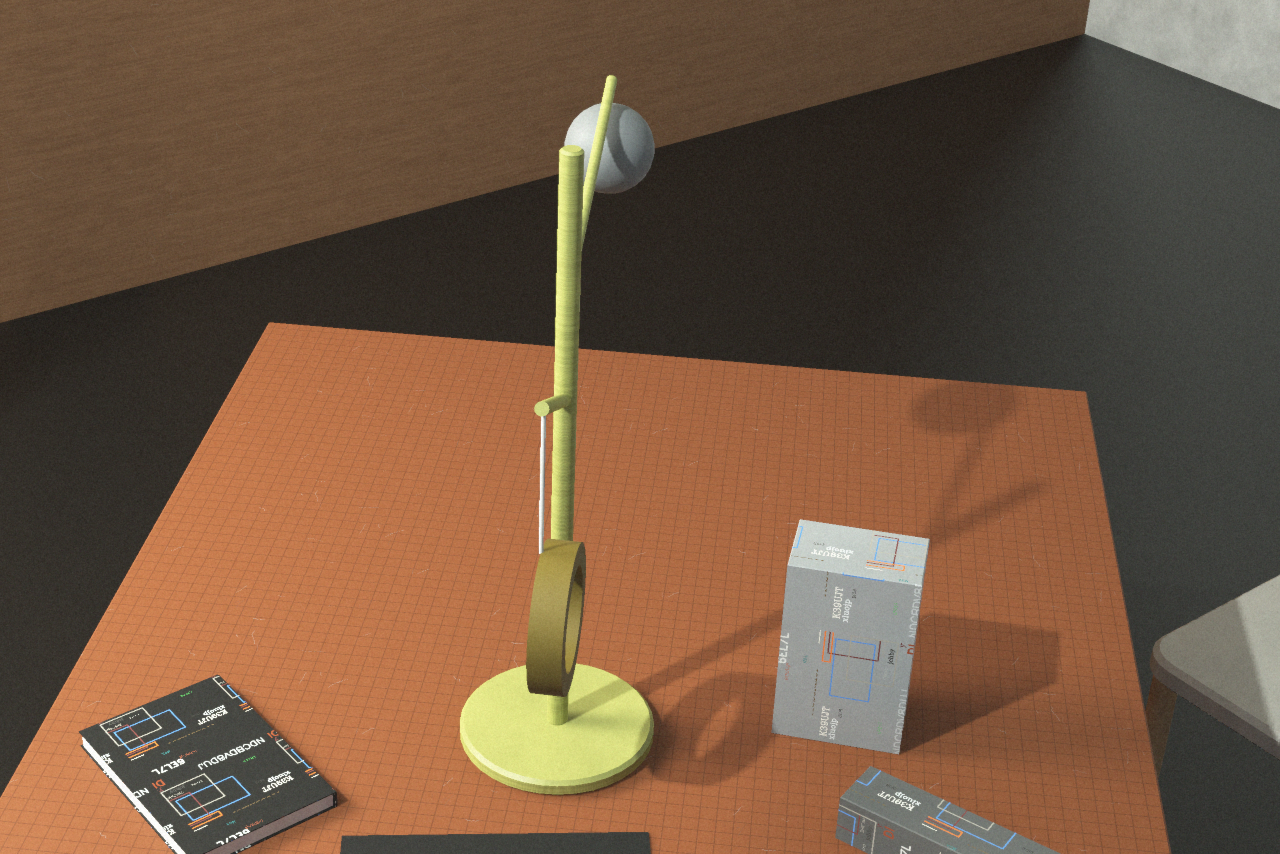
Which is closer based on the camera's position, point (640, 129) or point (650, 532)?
point (640, 129)

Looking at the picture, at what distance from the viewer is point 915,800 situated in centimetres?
144.9

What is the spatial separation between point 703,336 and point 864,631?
212.2 cm

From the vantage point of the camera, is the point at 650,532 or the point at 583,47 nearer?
the point at 650,532

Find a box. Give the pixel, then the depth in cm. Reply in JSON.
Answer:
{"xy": [848, 635], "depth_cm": 150.8}

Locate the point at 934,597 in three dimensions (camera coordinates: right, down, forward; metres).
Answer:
(0.255, 0.147, 1.738)

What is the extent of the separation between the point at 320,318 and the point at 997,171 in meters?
1.55

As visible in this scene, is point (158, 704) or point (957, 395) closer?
point (158, 704)

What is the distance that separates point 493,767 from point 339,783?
0.378 feet

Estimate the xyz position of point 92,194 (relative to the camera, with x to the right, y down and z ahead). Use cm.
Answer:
(-96.5, -41.0, 354.1)

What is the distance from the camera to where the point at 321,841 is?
144.4cm

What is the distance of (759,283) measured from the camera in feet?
12.45

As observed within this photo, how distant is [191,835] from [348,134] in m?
2.56

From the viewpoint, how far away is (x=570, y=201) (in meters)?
1.32

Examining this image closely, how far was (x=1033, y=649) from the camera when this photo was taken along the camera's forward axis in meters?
1.68

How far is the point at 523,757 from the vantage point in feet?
4.96

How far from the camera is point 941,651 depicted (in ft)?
5.48

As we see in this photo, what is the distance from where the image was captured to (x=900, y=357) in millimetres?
3564
